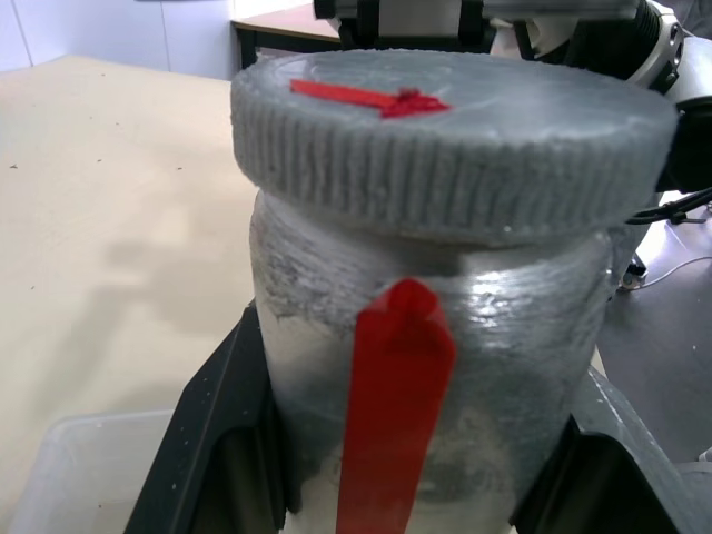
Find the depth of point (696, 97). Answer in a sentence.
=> The camera's distance to point (696, 97) comes out to 24.6 cm.
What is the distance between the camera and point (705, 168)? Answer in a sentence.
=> Point (705, 168) has a depth from the camera of 26.7 cm.
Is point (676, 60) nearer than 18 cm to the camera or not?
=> no
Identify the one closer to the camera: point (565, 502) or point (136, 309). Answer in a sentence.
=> Of point (565, 502) and point (136, 309), the one in front from the camera's view is point (565, 502).
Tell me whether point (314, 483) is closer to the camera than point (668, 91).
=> yes
